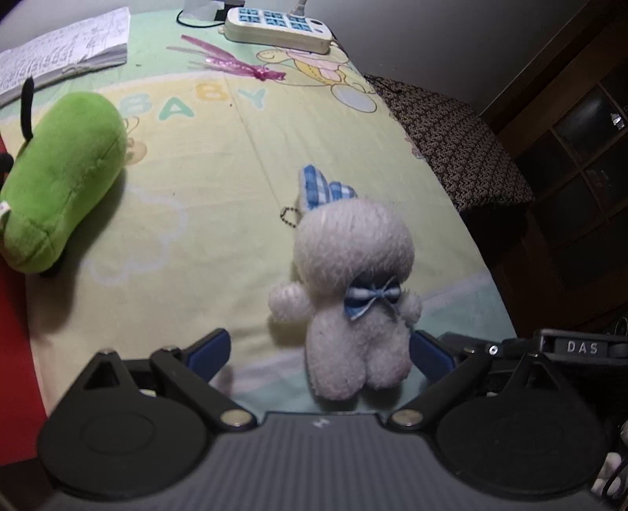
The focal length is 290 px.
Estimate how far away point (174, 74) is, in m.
0.25
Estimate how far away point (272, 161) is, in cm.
24.1
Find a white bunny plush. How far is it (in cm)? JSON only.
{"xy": [354, 249], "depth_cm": 14.7}
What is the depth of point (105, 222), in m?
0.16
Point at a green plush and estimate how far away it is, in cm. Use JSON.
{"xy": [92, 146], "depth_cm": 12.2}
